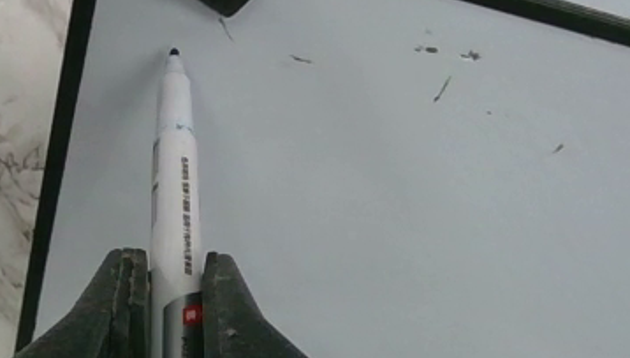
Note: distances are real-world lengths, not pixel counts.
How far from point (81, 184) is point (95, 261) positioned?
32mm

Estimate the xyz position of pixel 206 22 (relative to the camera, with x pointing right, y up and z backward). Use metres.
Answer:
(-0.029, 0.041, -0.197)

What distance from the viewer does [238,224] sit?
240 millimetres

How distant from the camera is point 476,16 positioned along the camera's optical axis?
0.664 ft

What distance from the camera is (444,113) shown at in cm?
22.1

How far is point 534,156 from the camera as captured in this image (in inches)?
9.16

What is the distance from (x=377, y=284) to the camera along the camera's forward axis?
0.858 ft

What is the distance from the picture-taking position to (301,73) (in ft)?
0.684

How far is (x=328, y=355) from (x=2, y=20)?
0.733ft

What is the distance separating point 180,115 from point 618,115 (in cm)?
12.7

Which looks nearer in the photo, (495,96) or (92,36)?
(92,36)

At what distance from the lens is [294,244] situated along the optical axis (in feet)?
0.811

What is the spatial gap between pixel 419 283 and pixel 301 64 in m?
0.093

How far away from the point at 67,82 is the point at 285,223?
80 mm

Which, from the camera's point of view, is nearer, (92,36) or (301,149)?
(92,36)

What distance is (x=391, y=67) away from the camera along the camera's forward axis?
210mm

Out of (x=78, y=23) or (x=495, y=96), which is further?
(x=495, y=96)

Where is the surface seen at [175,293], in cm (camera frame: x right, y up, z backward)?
(-2.5, -2.1, -13.6)

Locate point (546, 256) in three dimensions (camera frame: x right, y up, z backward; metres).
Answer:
(0.073, -0.025, -0.259)

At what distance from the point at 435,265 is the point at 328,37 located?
92mm

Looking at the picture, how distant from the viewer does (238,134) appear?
0.721 feet
